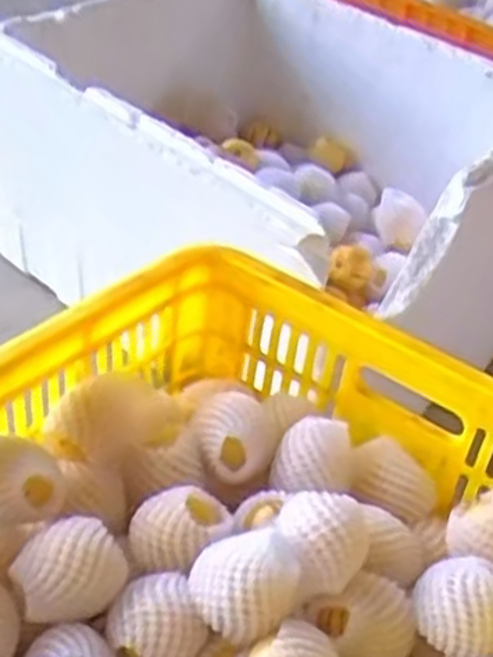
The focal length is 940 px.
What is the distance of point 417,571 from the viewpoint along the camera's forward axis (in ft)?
2.075

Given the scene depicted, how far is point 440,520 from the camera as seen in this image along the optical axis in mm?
695

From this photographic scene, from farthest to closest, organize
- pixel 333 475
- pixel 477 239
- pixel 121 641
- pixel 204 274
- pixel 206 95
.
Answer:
pixel 206 95, pixel 477 239, pixel 204 274, pixel 333 475, pixel 121 641

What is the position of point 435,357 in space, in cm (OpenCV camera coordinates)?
(13.4, 2.1, 67.5)

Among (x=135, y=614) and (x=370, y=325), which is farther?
(x=370, y=325)

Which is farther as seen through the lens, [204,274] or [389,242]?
[389,242]

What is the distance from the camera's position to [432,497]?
688mm

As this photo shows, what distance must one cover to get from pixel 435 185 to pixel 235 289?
63.0 cm

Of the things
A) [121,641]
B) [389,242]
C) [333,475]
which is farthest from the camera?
[389,242]

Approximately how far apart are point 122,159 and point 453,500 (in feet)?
1.587

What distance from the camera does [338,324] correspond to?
694mm

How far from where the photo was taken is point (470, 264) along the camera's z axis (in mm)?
1060

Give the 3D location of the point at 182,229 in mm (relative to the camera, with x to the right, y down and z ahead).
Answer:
(-63, -96, 944)

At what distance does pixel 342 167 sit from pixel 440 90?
182mm

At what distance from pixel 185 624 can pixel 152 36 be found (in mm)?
932

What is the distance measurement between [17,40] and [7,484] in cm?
64.1

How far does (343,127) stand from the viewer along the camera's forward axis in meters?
1.302

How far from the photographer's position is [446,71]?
1.149 m

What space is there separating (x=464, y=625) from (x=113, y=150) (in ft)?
1.998

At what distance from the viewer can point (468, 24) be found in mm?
1177

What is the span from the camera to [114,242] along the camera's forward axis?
3.427ft

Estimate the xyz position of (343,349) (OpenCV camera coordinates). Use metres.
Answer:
(0.072, 0.016, 0.700)

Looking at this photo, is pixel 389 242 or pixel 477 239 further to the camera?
pixel 389 242
